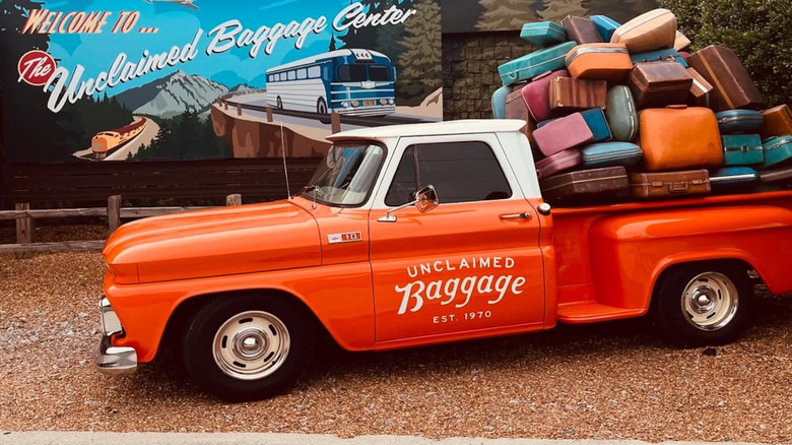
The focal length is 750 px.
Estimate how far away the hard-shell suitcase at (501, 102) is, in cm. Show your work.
Edges: (503, 85), (495, 118)
Actual span ≈ 28.7 cm
Apparent span = √((503 − 495)² + (118 − 85)²) = 34 px
Distance from the camera = focal length × actual span ÷ apparent span = 750 × 28.7 ÷ 34 = 633.1 cm
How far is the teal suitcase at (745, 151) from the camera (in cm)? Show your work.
Edges: (723, 149), (763, 149)
Actual span ≈ 29.3 cm
Apparent span = 763 − 723 = 40 px
Distance from the camera = focal length × actual span ÷ apparent span = 750 × 29.3 ÷ 40 = 549.4 cm
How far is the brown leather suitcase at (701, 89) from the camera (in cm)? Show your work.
Edges: (693, 68), (698, 105)
Actual span ≈ 27.9 cm
Apparent span = √((698 − 693)² + (105 − 68)²) = 37 px
Distance from the camera = focal length × actual span ÷ apparent span = 750 × 27.9 ÷ 37 = 565.5 cm
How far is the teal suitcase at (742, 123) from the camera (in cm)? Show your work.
Edges: (717, 122), (763, 119)
Actual span ≈ 34.3 cm
Apparent span = √((763 − 717)² + (122 − 119)²) = 46 px
Distance from the camera = focal length × actual span ÷ apparent span = 750 × 34.3 ÷ 46 = 559.2 cm
